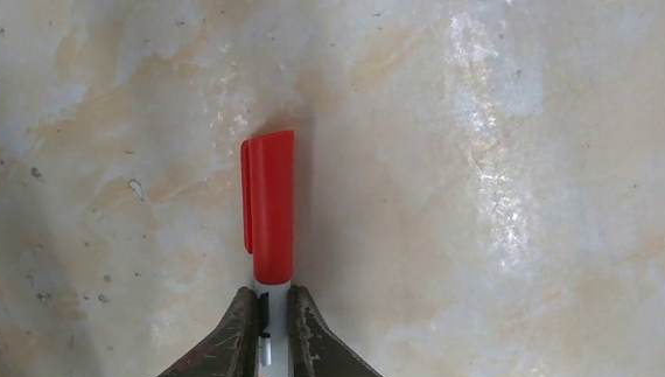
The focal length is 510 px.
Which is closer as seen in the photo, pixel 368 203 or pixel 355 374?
pixel 355 374

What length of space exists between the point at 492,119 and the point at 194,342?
10.9cm

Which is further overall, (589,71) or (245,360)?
(589,71)

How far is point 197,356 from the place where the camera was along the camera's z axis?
8.6 centimetres

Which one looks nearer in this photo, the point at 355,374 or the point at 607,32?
the point at 355,374

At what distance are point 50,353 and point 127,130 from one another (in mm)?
84

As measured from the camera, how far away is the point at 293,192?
0.456ft

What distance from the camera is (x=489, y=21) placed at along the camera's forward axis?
4.93 inches

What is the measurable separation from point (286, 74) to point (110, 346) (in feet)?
0.341

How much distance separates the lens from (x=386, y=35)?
127 millimetres

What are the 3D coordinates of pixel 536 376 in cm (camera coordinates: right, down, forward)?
(6.1, 5.7, 15.3)

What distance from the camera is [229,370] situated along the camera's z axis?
8.1 cm

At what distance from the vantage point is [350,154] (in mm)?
136

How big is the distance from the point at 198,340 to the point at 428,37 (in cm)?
11.0

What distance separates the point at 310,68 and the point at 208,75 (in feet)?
0.088

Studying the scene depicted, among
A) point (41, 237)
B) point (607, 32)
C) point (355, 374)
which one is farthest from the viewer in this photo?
point (41, 237)

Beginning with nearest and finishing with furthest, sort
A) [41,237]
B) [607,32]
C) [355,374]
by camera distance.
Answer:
[355,374], [607,32], [41,237]

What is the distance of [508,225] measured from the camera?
0.139 m

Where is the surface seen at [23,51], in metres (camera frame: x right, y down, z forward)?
(-0.083, -0.037, 0.131)

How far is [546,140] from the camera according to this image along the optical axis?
0.133 metres

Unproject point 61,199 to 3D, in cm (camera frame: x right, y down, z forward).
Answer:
(-8.0, 0.3, 14.2)

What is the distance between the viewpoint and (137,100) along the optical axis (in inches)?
5.26
